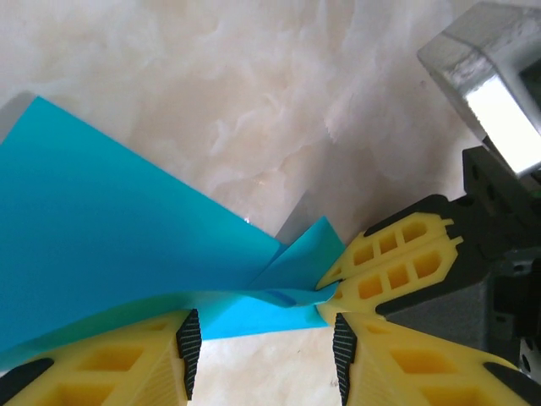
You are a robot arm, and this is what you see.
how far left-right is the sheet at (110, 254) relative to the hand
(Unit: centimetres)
left: 5.0 centimetres
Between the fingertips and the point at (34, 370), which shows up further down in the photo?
the point at (34, 370)
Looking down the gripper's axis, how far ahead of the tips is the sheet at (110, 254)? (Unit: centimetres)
1.9 centimetres
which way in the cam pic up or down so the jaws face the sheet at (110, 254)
up
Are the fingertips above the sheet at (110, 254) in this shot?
no
